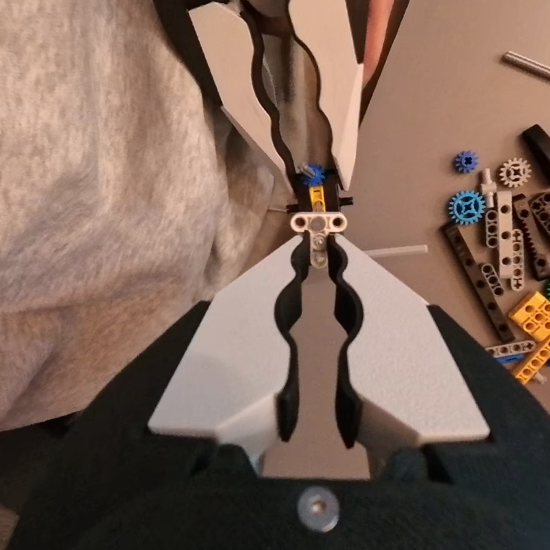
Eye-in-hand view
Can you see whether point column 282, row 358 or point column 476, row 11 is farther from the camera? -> Point column 476, row 11.
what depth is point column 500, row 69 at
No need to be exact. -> 19 cm.
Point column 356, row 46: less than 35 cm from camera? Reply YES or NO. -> YES.
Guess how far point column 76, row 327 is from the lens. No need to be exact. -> 23 cm.
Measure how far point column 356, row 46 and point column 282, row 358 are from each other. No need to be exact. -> 15 cm.
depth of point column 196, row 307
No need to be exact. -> 10 cm.
